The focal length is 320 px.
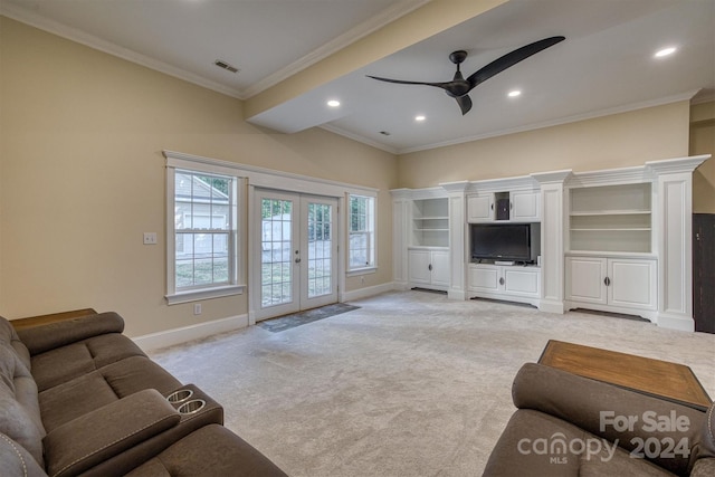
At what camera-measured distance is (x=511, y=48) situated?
117 inches

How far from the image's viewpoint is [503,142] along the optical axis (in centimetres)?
588

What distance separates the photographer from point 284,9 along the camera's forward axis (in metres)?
2.68

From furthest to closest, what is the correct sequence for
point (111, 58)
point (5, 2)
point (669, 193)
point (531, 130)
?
point (531, 130), point (669, 193), point (111, 58), point (5, 2)

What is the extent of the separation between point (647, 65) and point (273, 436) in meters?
5.23

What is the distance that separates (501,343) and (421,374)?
131cm

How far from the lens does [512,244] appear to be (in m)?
5.61

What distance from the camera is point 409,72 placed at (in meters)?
3.32

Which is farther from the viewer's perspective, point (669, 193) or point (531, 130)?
point (531, 130)

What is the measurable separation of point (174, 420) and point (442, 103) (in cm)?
468

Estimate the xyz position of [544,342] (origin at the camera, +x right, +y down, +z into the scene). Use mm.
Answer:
(2153, 1195, 3627)

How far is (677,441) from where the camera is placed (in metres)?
1.10

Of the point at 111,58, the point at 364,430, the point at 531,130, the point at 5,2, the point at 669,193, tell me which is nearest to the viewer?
the point at 364,430

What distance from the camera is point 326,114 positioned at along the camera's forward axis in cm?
420

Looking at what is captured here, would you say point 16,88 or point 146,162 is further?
point 146,162

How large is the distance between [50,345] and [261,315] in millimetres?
2538

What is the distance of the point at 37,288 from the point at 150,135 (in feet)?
5.98

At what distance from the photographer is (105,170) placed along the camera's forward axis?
10.5 ft

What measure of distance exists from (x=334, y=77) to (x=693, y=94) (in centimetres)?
480

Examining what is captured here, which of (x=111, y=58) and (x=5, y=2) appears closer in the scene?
(x=5, y=2)

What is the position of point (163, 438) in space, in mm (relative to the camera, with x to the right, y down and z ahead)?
(-687, 709, 1117)

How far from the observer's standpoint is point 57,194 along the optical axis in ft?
9.63

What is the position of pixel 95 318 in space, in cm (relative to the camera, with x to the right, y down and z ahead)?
(-206, 63, 248)
